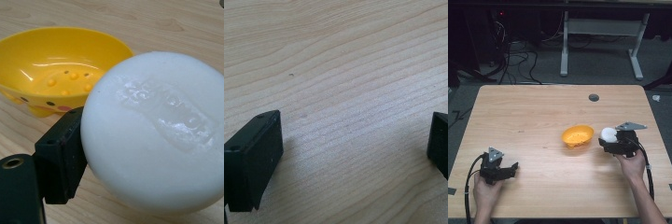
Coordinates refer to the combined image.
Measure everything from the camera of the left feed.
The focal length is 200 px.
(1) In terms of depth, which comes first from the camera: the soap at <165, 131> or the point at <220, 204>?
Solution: The soap at <165, 131> is closer to the camera.
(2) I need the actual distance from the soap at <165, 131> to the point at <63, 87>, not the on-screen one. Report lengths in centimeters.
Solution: It comes to 14.3 cm.
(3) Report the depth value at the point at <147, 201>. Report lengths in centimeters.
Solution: 6.4 cm.
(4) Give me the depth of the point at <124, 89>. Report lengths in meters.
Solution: It's about 0.076 m away.
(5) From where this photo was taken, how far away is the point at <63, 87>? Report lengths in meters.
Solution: Roughly 0.193 m.
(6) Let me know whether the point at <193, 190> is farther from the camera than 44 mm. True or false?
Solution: true
